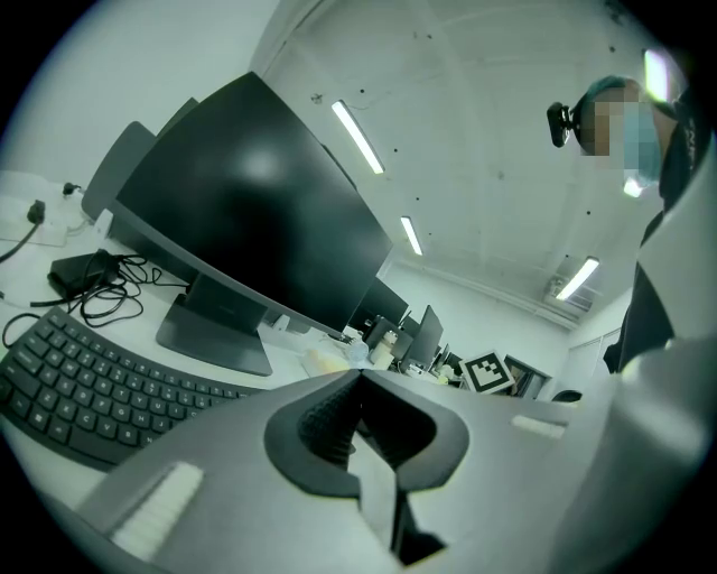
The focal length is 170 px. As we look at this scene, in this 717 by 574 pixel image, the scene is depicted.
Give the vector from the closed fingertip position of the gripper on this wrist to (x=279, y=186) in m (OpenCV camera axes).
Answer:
(-0.141, -0.221, 0.137)

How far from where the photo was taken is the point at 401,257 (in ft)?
16.543

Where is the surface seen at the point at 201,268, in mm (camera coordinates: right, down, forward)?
(-239, -26, 202)

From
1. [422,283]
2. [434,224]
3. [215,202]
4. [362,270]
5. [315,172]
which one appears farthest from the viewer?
[422,283]

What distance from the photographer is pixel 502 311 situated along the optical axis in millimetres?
3344

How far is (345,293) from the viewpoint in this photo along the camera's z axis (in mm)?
417

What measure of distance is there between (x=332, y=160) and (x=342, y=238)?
0.163m

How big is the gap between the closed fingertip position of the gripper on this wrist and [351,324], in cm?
95.5

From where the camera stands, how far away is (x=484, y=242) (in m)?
3.003

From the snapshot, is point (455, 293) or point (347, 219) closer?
point (347, 219)

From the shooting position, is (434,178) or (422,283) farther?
(422,283)

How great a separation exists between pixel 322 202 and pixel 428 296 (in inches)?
171.44

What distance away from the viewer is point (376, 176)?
301.5 centimetres

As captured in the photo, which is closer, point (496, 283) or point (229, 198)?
point (229, 198)

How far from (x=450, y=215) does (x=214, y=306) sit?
12.196 feet

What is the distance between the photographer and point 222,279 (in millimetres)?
228

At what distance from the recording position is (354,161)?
2878 millimetres

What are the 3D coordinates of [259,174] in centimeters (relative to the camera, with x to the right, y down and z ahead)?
(-15.8, -17.8, 21.9)

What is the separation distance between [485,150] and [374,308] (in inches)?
101.20

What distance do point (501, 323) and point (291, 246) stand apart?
466.8 centimetres

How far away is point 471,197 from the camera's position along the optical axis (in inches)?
93.34

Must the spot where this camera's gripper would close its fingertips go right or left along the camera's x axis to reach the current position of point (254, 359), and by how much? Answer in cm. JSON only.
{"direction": "left", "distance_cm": 20.9}

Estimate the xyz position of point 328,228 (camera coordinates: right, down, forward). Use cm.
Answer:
(-6.0, -11.9, 33.4)

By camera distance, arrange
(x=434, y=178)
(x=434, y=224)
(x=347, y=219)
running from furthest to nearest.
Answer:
1. (x=434, y=224)
2. (x=434, y=178)
3. (x=347, y=219)

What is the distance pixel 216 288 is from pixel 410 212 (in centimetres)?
387.7

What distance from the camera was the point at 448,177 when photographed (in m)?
2.295

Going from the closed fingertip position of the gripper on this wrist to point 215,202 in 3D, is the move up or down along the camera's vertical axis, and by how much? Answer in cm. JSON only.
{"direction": "up", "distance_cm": 17.6}
